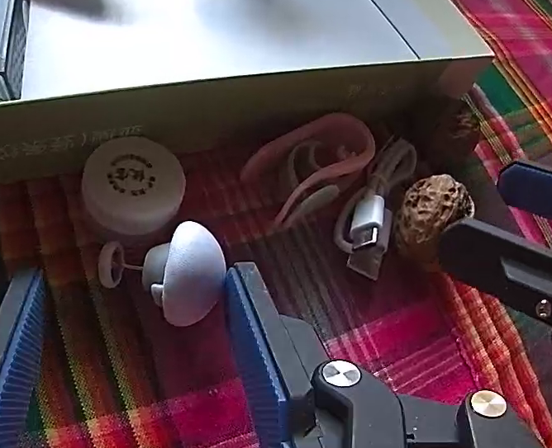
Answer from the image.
How far away does the pink strap at x=309, y=164 sit from the point where this was shot?

The camera is 15.8 centimeters from the pink strap at x=309, y=164.

How far would I have to move to get from the walnut at x=432, y=218 to the pink strap at x=309, y=164 in a straight line?

roughly 4.2 centimeters

Does the shallow green box at x=2, y=155 or the walnut at x=432, y=218 sit farther from the camera?

The walnut is the farther one.

checking depth order, the spot at x=282, y=257 or the white jar at x=135, y=184 nearer the camera?

That would be the white jar at x=135, y=184.

Depth reading at the spot at x=364, y=375?

8.7 centimeters or so.

